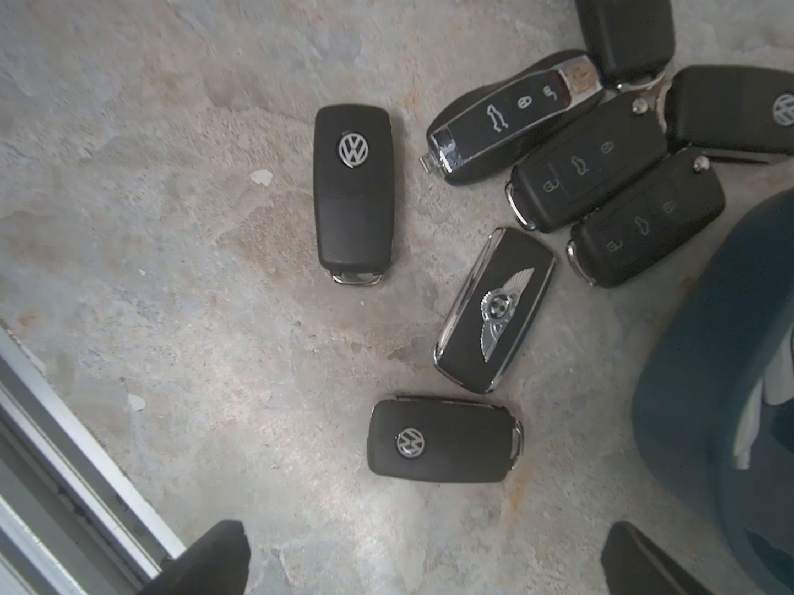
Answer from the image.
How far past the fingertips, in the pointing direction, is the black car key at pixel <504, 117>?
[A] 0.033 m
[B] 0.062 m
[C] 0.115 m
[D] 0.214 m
C
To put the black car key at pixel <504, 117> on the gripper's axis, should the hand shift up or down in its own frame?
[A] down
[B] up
B
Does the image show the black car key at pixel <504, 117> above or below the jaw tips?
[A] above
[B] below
A
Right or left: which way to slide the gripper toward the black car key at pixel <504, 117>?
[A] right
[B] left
A
